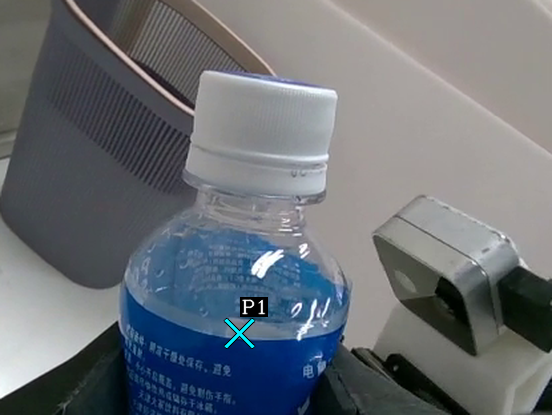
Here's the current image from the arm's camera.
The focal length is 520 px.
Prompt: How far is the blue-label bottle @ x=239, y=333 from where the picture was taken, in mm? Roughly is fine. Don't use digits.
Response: one hundred millimetres

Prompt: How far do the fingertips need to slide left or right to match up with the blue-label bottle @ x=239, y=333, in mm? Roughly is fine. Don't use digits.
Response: right: five millimetres

